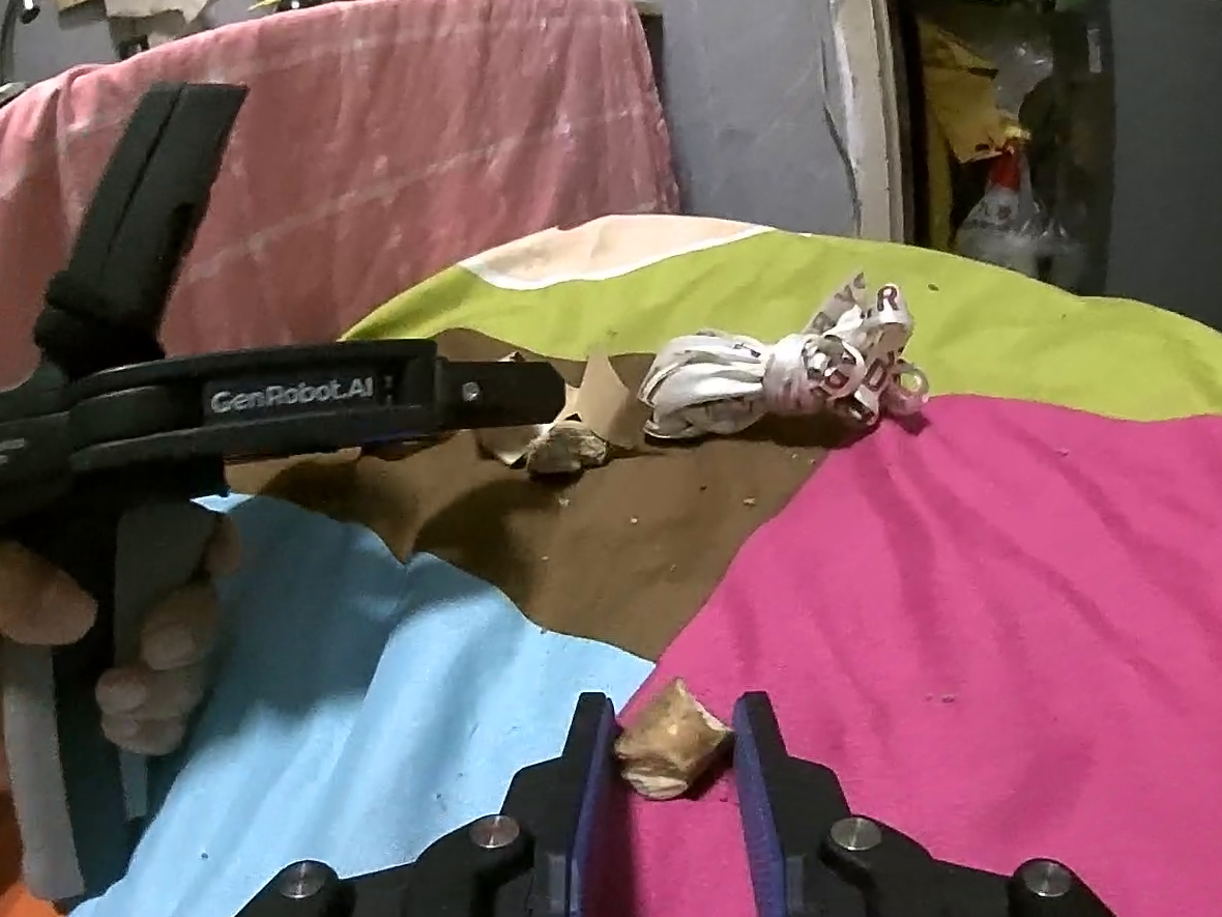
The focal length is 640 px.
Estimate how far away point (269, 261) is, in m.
0.286
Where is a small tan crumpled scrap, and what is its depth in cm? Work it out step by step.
Location: (670, 748)
Edges: (636, 713), (700, 777)
Apparent span = √((700 − 636)² + (777 − 713)²) = 91 px
Real span ≈ 1.7 cm
Depth = focal length × real span / apparent span = 640 × 1.7 / 91 = 12.0 cm
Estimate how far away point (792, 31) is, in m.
0.518
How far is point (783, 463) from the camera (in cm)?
18.8
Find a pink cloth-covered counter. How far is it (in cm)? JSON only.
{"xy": [358, 146], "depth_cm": 30.9}
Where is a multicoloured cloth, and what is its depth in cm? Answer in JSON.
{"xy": [1031, 602], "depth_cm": 12.9}
